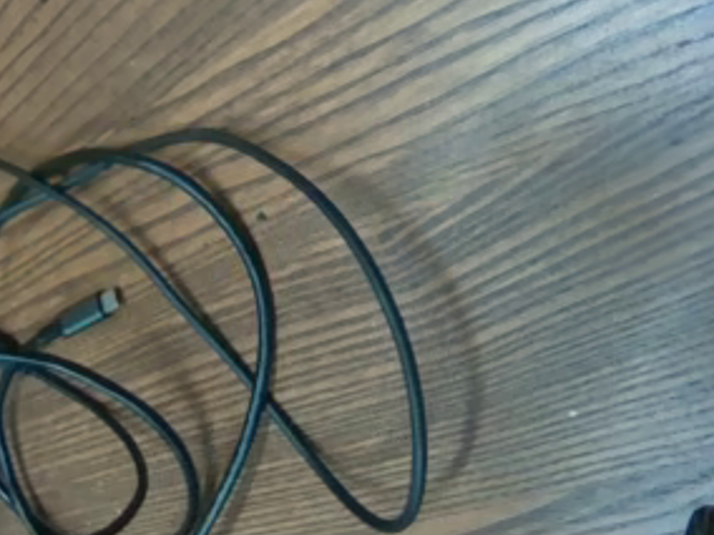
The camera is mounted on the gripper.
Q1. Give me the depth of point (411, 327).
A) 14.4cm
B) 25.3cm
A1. B)

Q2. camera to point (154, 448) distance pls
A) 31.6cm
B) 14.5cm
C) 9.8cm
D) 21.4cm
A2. A)

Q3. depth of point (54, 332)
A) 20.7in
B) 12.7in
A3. B)

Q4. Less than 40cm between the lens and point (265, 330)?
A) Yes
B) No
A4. A)

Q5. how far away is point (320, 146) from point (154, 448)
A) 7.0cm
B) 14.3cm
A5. B)

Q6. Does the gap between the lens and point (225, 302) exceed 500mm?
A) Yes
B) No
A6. B)

